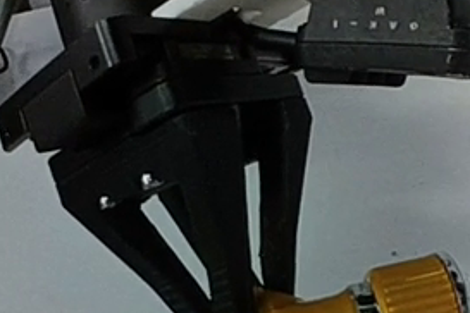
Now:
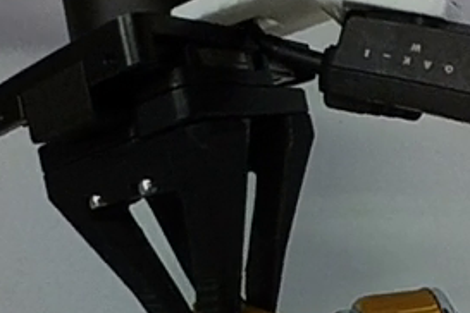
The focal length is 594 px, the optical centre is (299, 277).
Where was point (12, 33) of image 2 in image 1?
hidden
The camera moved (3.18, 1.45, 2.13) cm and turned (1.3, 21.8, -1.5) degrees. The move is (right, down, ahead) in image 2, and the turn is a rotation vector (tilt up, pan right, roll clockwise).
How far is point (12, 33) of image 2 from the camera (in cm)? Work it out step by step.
Same point in image 1: hidden, so can't triangulate
Estimated depth ≈ 42.6 cm
